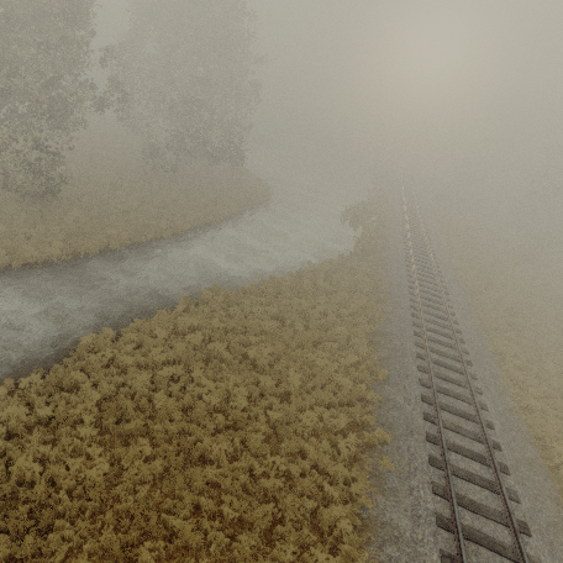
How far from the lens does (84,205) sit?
24.5m

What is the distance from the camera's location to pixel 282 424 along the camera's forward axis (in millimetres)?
13574

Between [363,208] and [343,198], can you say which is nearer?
[363,208]

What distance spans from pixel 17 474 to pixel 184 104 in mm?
28957

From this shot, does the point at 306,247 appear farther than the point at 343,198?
No

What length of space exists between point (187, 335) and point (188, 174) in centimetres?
2643

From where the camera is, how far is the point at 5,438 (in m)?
10.2

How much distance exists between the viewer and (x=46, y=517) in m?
8.70

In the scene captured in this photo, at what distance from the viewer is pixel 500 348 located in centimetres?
2168

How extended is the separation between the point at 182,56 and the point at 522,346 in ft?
109

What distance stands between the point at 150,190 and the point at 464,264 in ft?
85.3

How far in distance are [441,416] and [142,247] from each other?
16.8 metres

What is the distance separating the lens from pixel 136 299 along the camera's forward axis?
17.5m

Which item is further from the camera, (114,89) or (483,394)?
(114,89)

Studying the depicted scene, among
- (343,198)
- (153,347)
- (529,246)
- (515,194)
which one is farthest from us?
(515,194)

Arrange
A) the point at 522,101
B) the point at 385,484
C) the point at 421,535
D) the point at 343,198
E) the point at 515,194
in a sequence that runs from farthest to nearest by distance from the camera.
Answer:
1. the point at 515,194
2. the point at 522,101
3. the point at 343,198
4. the point at 385,484
5. the point at 421,535

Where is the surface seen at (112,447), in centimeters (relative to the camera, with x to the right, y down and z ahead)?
(-471, 456, 1094)

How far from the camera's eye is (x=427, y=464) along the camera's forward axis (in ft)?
42.5

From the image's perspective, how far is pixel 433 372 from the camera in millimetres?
17513

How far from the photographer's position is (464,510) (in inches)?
469

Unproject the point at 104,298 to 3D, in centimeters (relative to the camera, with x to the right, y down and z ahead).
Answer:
(-792, 71, 1695)
